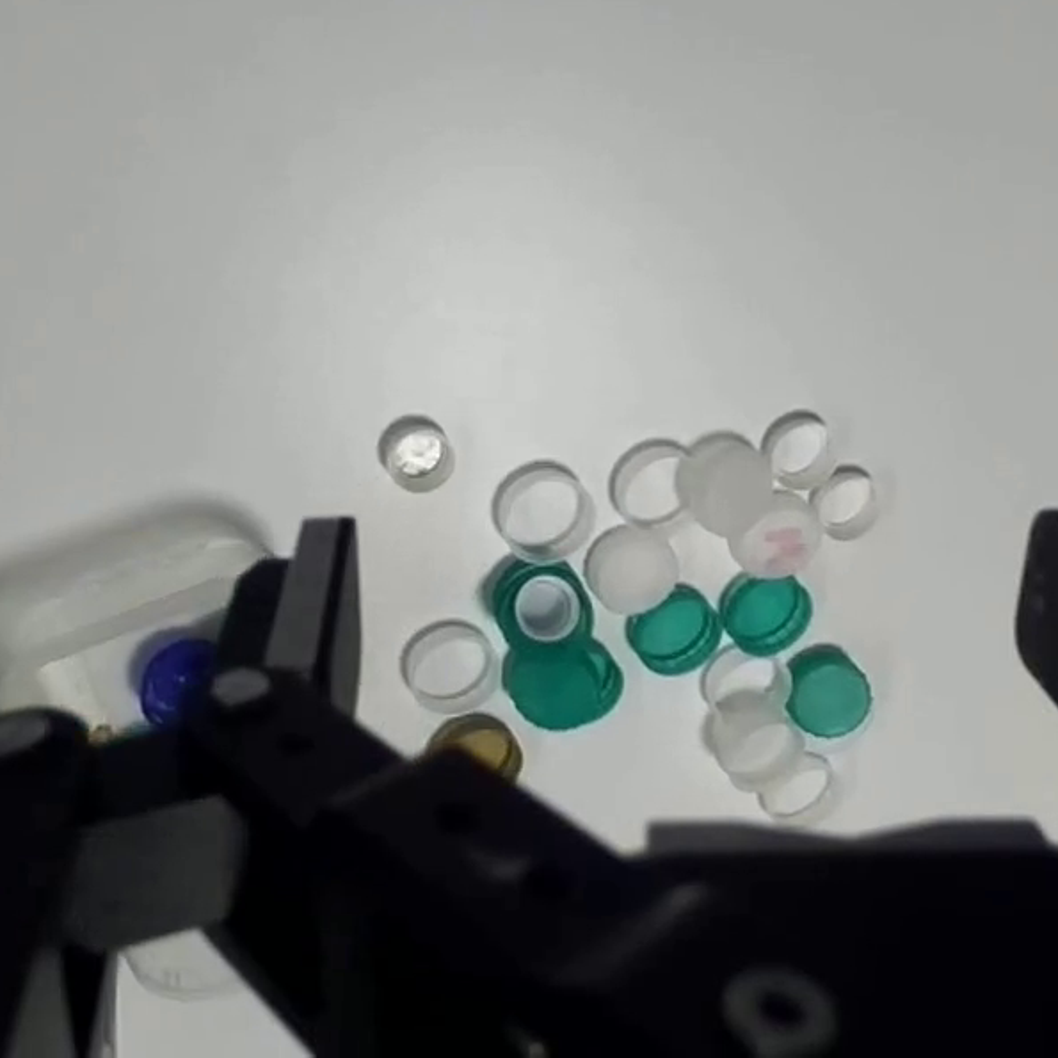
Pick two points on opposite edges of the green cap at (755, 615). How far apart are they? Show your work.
Physical span ≈ 4.2 cm
Endpoints: (722, 615), (811, 615)
Span in the image = 811 − 722 = 89 px
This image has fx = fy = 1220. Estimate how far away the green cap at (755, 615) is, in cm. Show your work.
Depth = focal length × physical span / span in the image = 1220 × 4.2 / 89 = 57.6 cm
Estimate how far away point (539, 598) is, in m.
0.51
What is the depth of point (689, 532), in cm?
53.0
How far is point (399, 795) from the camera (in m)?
0.09
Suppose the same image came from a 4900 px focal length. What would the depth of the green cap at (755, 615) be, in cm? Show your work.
Depth = focal length × physical span / span in the image = 4900 × 4.2 / 89 = 231.2 cm
